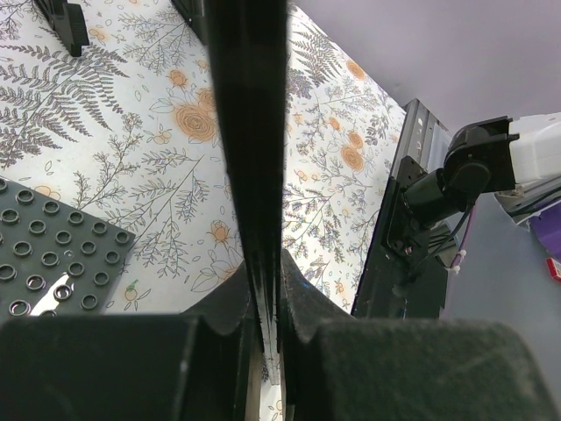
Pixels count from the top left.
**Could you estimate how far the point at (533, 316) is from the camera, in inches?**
21.7 in.

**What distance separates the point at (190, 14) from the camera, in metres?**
0.390 m.

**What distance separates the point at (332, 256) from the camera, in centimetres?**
36.0 cm.

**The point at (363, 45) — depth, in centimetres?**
62.8 cm.

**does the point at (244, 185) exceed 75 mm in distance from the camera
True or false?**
False.

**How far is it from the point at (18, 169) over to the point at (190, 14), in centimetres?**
26.4 cm.

